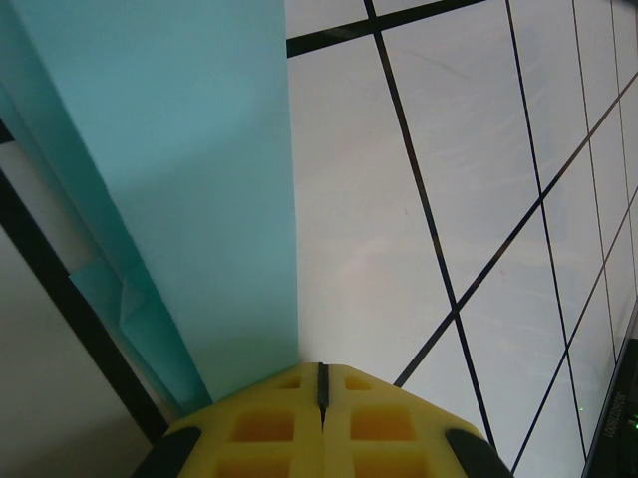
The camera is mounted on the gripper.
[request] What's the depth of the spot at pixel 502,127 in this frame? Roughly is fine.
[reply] about 7 inches
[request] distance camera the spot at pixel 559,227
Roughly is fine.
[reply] about 9 inches
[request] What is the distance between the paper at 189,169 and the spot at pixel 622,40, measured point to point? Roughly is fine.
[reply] about 16 inches
